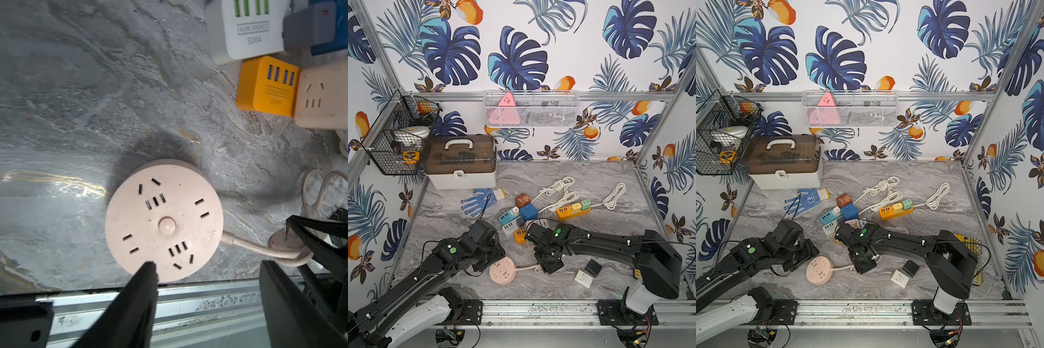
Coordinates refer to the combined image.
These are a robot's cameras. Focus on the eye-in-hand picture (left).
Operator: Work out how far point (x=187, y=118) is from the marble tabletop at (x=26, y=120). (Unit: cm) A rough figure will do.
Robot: approximately 12 centimeters
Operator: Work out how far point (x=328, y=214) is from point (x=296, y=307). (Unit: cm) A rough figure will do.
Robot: approximately 35 centimeters
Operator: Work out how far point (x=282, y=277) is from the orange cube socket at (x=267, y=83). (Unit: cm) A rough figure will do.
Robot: approximately 16 centimeters
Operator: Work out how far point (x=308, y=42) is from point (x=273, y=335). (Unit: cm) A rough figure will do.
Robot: approximately 20 centimeters
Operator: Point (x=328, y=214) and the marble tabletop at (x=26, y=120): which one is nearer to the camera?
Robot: the marble tabletop at (x=26, y=120)
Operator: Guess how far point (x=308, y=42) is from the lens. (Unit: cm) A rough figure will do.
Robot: approximately 14 centimeters
